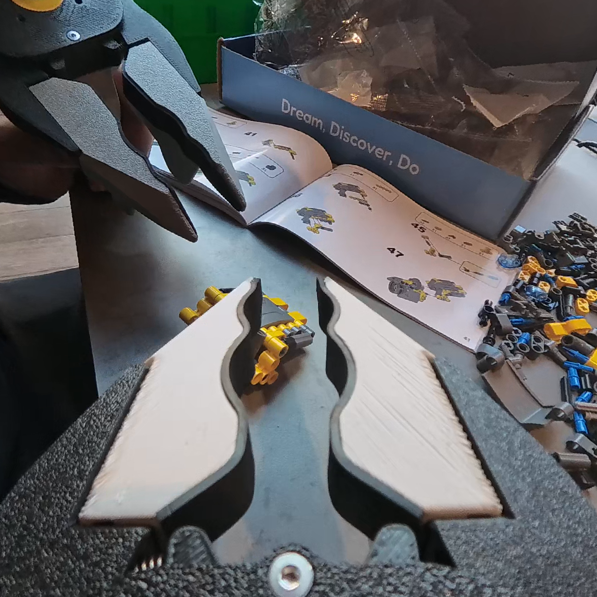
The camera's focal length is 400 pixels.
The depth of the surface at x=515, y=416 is 21 cm.
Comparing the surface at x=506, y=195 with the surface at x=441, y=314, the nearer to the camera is the surface at x=441, y=314.
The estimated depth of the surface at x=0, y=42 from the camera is 19 cm.
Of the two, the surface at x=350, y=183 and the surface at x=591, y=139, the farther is the surface at x=591, y=139.
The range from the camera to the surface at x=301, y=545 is 16 cm.
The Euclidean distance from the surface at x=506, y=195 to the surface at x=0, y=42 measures 32 cm.
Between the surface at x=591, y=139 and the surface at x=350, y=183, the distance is 42 cm.
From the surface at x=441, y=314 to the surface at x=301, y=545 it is 17 cm.
